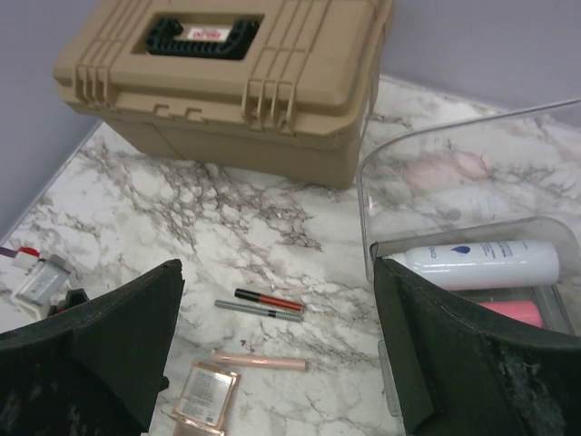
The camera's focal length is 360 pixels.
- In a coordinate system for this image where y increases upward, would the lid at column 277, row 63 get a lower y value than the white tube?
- No.
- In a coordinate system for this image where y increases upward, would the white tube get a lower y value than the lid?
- Yes.
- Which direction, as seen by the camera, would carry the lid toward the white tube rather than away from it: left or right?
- Right.
